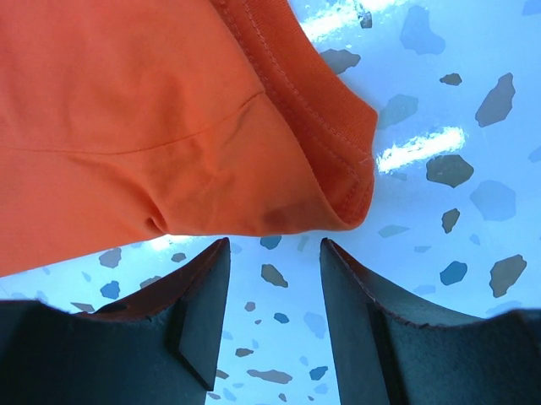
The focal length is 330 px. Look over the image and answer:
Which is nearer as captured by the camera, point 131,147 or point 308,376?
point 131,147

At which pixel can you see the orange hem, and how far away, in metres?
(127, 110), 0.160 metres

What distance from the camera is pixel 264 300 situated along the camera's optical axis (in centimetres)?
20.5

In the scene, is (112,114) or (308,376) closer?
(112,114)

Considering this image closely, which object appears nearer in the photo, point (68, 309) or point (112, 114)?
point (112, 114)

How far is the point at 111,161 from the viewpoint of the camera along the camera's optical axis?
16.8cm

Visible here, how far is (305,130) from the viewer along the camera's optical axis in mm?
157

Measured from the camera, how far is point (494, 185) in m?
0.157

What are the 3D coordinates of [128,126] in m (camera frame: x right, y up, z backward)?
(-0.073, 0.040, -0.162)

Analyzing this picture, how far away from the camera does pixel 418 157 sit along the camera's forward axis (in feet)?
0.518

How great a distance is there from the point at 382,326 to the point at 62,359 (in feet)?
0.175

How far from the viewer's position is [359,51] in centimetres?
14.5

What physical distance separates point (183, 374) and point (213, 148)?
0.351 feet

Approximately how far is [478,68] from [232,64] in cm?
10.5

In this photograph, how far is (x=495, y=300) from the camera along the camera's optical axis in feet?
0.588

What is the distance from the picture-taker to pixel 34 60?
165 millimetres

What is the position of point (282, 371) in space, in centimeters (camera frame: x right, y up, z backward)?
(0.4, -11.2, -22.5)

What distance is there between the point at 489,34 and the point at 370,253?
113mm
